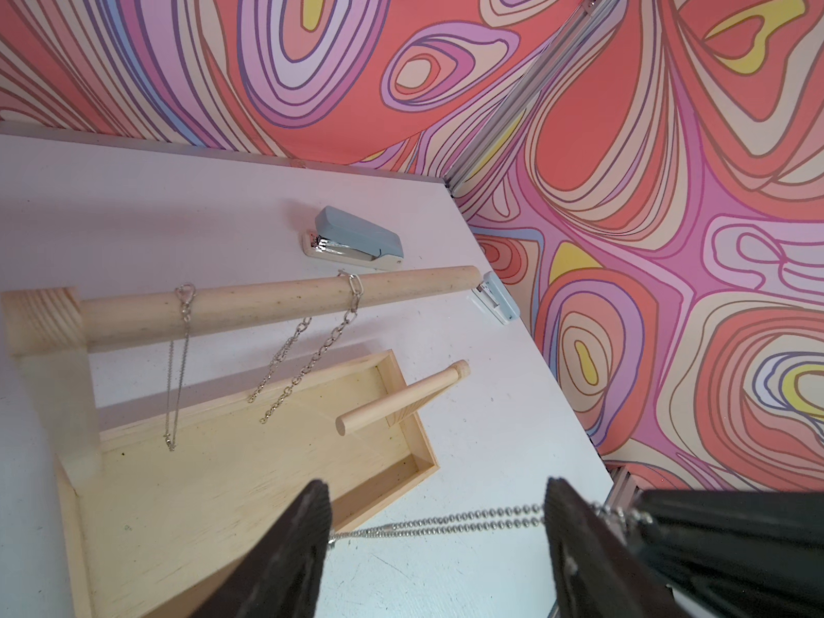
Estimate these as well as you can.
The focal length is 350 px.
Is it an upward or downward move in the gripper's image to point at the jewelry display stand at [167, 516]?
down
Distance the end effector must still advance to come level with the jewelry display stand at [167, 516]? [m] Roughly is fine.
0.11
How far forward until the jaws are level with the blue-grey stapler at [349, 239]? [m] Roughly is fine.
0.41
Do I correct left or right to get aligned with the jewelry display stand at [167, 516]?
left
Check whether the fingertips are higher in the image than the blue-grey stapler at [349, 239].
no
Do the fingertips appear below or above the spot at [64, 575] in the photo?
above
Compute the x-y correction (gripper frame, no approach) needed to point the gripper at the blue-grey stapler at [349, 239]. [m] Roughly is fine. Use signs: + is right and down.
(-0.12, 0.05)
